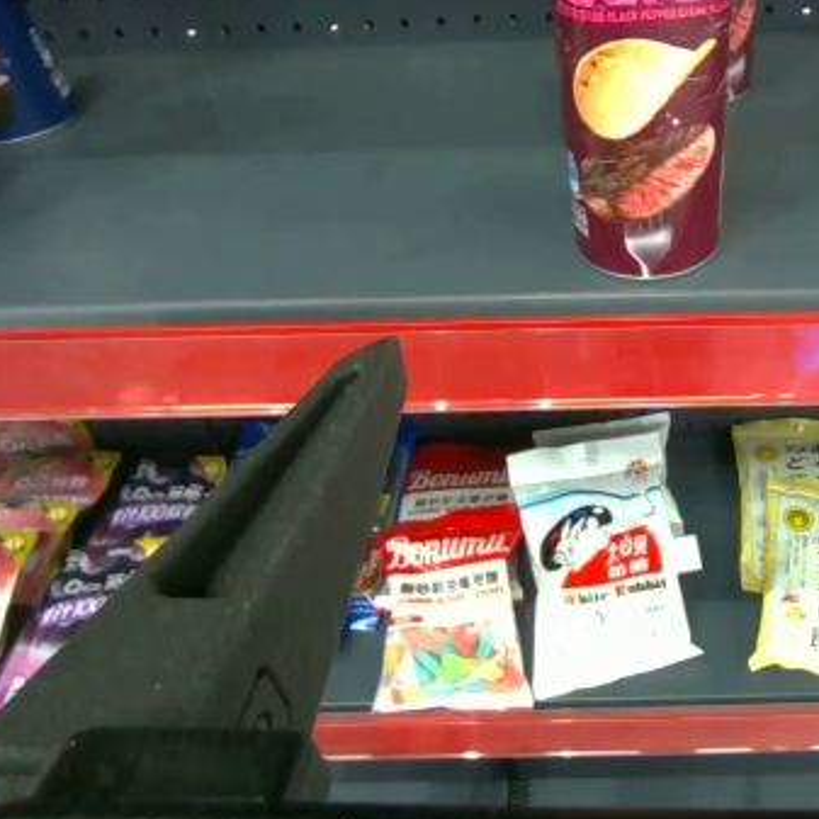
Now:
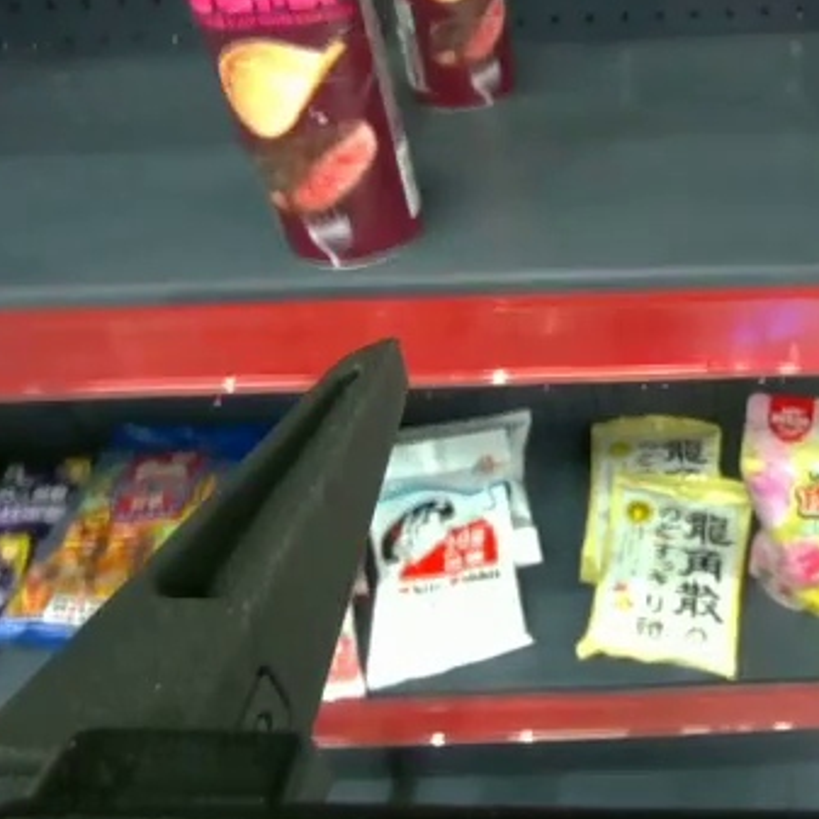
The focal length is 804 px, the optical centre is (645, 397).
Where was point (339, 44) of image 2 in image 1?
[710, 41]
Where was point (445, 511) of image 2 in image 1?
[603, 516]
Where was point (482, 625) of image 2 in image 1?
[649, 635]
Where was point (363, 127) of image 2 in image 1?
[708, 130]
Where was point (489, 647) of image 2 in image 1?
[657, 658]
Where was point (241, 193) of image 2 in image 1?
[502, 194]
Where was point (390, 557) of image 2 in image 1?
[549, 564]
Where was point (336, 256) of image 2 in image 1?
[647, 267]
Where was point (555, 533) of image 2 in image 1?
[711, 539]
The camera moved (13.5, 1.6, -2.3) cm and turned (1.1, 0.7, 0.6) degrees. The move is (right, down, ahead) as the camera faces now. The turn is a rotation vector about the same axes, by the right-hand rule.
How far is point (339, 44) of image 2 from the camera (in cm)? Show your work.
Match in image 1: (710, 41)
Lens distortion: small
Corrected for the turn = (710, 41) rotated by (-1.1, -0.7, -0.6) degrees = (696, 59)
Disparity in x = 696 − 339 = 357 px
Pixels from centre = 696 − 645 = 51 px
Depth = (focal length × move right − pixels from centre × move ahead) / disparity = (804 × 13.5 − 51 × (-2.3)) / 357 = (10854 − (-117.3)) / 357 = 10971.3 / 357 = 30.7 cm
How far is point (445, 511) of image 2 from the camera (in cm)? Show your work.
Match in image 1: (603, 516)
Lens distortion: small
Corrected for the turn = (603, 516) rotated by (-1.1, -0.7, -0.6) degrees = (594, 532)
Disparity in x = 594 − 445 = 149 px
Pixels from centre = 594 − 645 = -51 px
Depth = (focal length × move right − pixels from centre × move ahead) / disparity = (804 × 13.5 − (-51) × (-2.3)) / 149 = (10854 − 117.3) / 149 = 10736.7 / 149 = 72.1 cm
